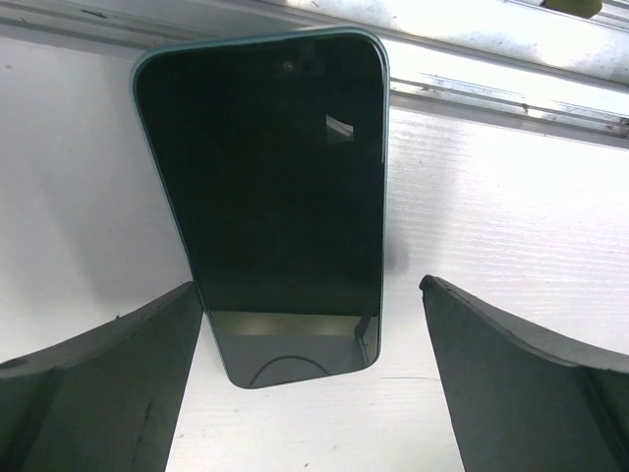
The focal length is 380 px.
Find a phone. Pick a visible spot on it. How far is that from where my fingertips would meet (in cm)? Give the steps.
Where the fingertips would meet: at (312, 286), depth ≈ 14.9 cm
Phone: at (265, 128), depth ≈ 10.9 cm
Ahead = object depth - fingertip depth = 10.9 - 14.9 = -4.0 cm
Right of the fingertips ≈ -1.3 cm
Down from the fingertips ≈ -5.0 cm
Total distance = √(ahead² + right² + down²) = √((-4.0)² + (-1.3)² + (-5.0)²) = 6.5 cm
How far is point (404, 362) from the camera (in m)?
0.197
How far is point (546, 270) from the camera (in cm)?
17.6
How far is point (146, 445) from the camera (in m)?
0.100
